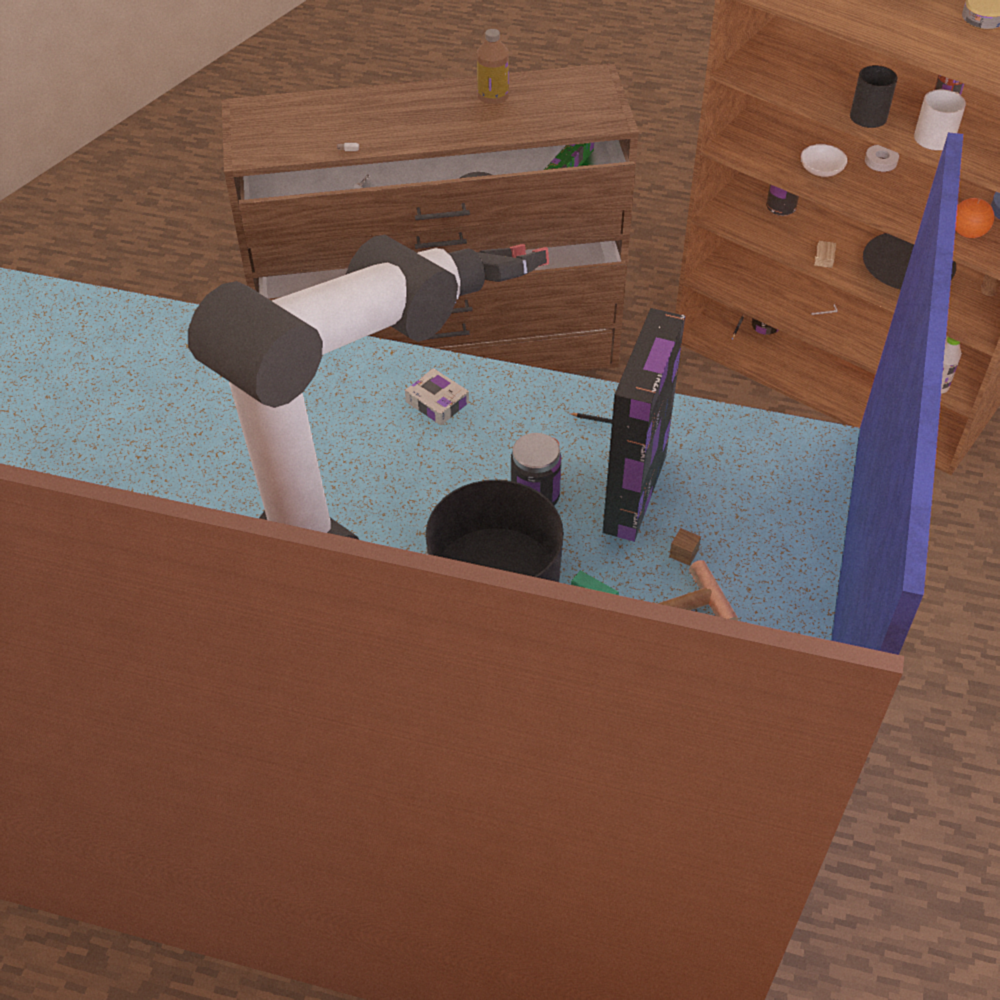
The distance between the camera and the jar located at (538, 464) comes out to 6.7ft.
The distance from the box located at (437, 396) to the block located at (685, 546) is 1.6ft.
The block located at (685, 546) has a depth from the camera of 6.7ft.
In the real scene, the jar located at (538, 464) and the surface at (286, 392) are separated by 1.9ft, point to point.
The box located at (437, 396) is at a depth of 7.3ft.
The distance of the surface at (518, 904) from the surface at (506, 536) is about 1.8ft.
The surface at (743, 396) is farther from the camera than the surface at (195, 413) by 3.8ft.
